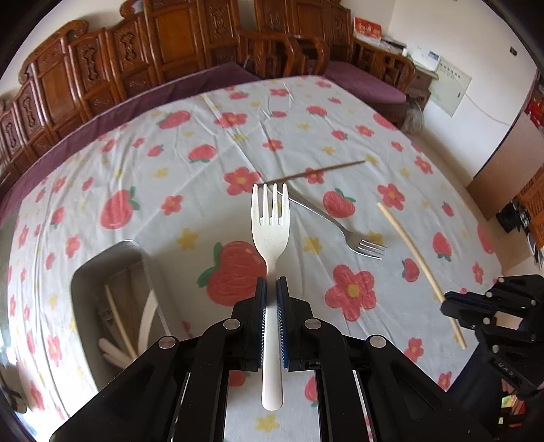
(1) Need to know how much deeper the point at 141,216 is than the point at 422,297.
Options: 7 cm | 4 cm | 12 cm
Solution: 4 cm
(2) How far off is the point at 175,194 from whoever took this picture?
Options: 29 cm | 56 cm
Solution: 29 cm
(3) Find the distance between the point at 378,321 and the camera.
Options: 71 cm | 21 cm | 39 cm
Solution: 21 cm
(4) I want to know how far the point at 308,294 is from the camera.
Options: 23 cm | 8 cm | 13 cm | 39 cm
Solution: 23 cm
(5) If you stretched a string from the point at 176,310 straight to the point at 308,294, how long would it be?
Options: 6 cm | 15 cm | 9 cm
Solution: 15 cm
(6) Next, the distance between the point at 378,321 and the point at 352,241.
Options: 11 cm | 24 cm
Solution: 11 cm
